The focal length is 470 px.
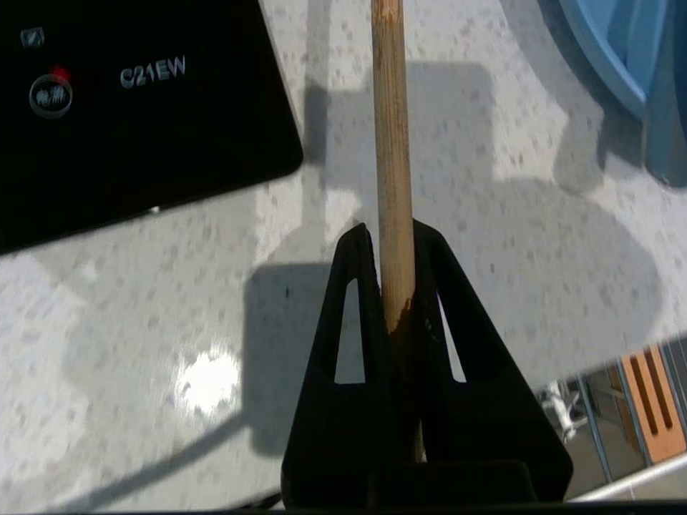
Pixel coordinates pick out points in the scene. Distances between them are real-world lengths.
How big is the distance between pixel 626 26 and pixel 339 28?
0.11 m

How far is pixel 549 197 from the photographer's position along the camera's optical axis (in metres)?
0.17

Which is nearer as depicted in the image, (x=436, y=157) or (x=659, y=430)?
(x=436, y=157)

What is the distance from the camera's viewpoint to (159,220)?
0.516ft

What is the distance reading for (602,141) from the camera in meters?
0.17

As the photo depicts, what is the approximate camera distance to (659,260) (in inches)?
6.94

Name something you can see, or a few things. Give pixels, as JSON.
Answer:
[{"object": "black cooktop panel", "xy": [78, 121]}, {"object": "wooden chopstick", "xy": [393, 164]}]

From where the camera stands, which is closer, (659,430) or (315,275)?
(315,275)

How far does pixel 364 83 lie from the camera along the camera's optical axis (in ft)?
0.55

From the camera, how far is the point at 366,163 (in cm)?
16.6

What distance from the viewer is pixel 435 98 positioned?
6.65 inches

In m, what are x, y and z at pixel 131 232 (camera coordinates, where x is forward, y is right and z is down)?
(0.157, -0.071, -0.009)

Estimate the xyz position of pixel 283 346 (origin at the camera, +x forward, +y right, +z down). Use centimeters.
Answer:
(15.9, -2.1, 3.0)

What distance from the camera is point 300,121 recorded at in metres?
0.16

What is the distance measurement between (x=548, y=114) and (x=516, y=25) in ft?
0.12

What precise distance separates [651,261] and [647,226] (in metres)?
0.01

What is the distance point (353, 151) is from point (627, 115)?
0.11 metres

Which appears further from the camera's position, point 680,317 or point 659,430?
point 659,430
